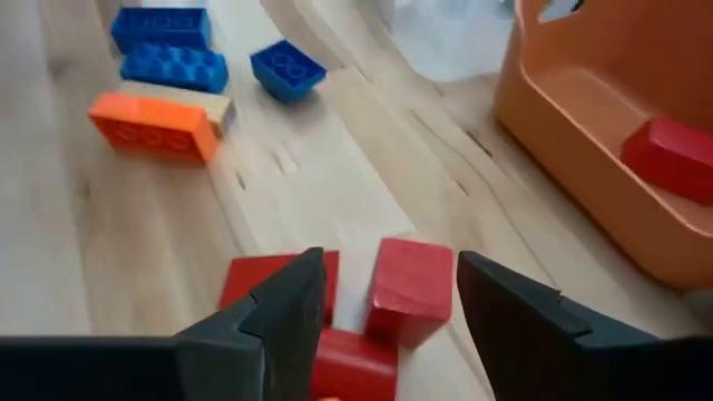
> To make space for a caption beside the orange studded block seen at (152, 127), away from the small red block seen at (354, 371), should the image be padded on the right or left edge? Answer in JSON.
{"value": "left"}
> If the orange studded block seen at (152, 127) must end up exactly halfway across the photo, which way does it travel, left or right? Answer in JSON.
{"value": "right"}
